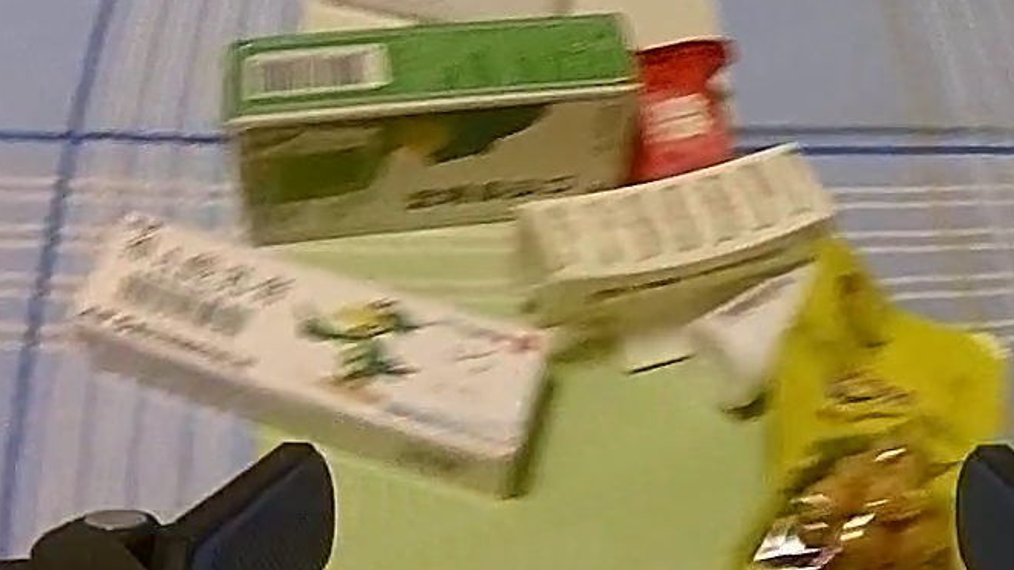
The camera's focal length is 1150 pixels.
The actual distance between the green box at [372, 127] and the yellow snack packet at [884, 403] is close to 6.3 inches.
The length of the green box at [372, 127] is about 4.4 inches.
